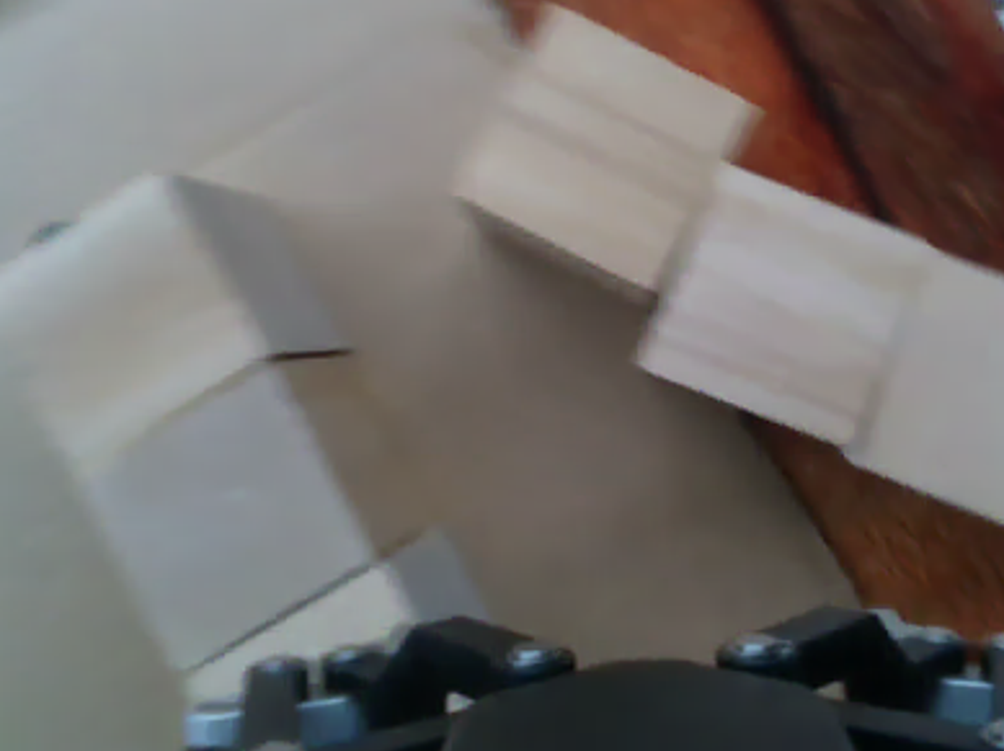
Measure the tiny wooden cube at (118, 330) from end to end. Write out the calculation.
Physical size ≈ 8.2 cm
Opposite edges: (26, 380), (285, 240)
Size in the image = √((285 − 26)² + (380 − 240)²) = 294 px
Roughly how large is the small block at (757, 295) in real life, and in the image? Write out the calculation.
Physical size ≈ 5.8 cm
Opposite edges: (679, 264), (888, 347)
Size in the image = √((888 − 679)² + (347 − 264)²) = 225 px
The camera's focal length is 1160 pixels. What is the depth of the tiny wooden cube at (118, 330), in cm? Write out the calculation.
Depth = focal length × physical size / size in the image = 1160 × 8.2 / 294 = 32.4 cm
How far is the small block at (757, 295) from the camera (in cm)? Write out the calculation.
Depth = focal length × physical size / size in the image = 1160 × 5.8 / 225 = 29.9 cm
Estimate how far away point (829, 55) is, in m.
0.366
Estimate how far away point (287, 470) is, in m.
0.303
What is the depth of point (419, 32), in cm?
36.9
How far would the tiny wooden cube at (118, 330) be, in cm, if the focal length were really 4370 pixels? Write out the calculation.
Depth = focal length × physical size / size in the image = 4370 × 8.2 / 294 = 121.9 cm
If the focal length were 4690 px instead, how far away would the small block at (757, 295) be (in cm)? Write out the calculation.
Depth = focal length × physical size / size in the image = 4690 × 5.8 / 225 = 120.9 cm
